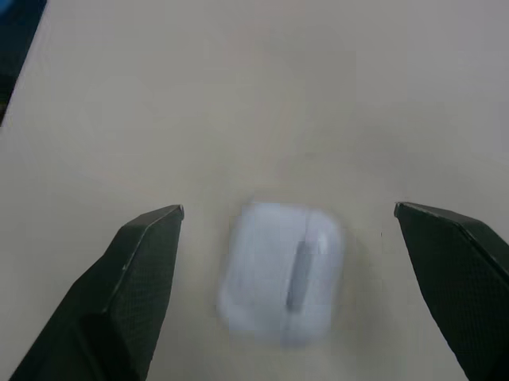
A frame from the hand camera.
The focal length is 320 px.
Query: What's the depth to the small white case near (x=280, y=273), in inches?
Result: Estimated at 4 inches.
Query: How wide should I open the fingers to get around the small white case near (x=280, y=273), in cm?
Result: It's about 4 centimetres across.
